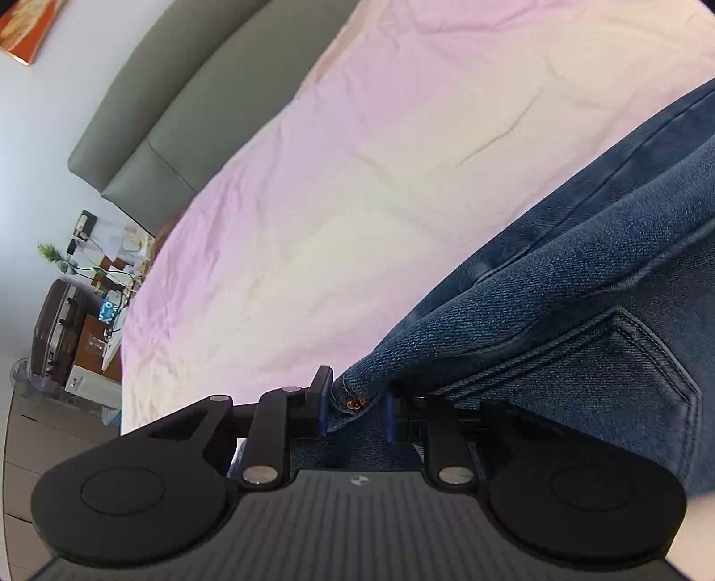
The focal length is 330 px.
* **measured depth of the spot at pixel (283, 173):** 51.6 centimetres
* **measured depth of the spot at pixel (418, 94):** 39.4 centimetres
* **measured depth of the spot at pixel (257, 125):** 81.5 centimetres
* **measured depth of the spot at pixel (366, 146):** 41.3 centimetres
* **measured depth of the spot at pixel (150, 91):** 73.6 centimetres
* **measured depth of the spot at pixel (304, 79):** 73.1 centimetres
